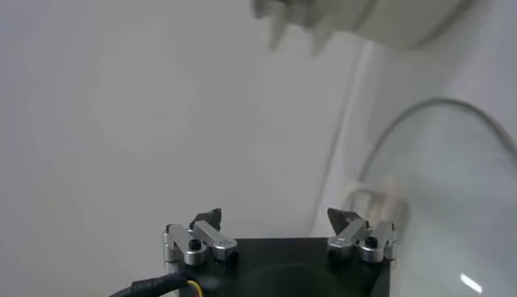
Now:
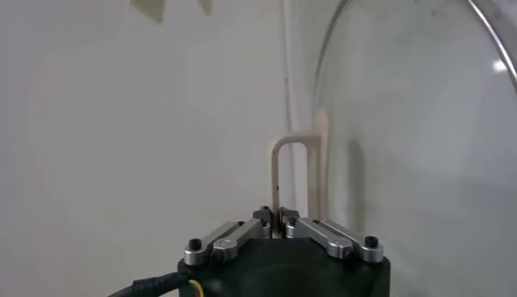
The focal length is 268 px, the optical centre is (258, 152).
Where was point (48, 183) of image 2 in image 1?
[114, 133]
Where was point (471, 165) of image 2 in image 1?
[491, 259]
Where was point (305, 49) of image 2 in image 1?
[375, 103]
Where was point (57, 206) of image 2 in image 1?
[115, 154]
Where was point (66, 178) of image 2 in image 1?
[130, 134]
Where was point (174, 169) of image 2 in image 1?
[220, 157]
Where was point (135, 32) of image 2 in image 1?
[229, 32]
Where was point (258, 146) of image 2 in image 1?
[298, 162]
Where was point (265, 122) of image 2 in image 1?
[311, 143]
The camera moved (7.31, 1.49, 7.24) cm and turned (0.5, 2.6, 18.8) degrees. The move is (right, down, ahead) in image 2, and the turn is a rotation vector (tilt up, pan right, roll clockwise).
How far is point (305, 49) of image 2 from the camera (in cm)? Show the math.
Match in image 1: (375, 103)
Lens distortion: small
Corrected for the turn = (375, 103) rotated by (-0.5, -2.6, -18.8) degrees = (340, 74)
Parallax in x = 340 − 305 = 35 px
Pixels from centre = 340 − 258 = 82 px
Depth = (focal length × move right − pixels from centre × move ahead) / parallax = (268 × 7.31 − 82 × 7.24) / 35 = (1959.08 − 593.68) / 35 = 1365.4 / 35 = 39.0 cm
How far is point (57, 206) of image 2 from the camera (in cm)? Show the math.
Match in image 1: (115, 154)
Lens distortion: small
Corrected for the turn = (115, 154) rotated by (-0.5, -2.6, -18.8) degrees = (108, 206)
Parallax in x = 108 − 57 = 51 px
Pixels from centre = 108 − 258 = -150 px
Depth = (focal length × move right − pixels from centre × move ahead) / parallax = (268 × 7.31 − (-150) × 7.24) / 51 = (1959.08 − (-1086)) / 51 = 3045.08 / 51 = 59.7 cm
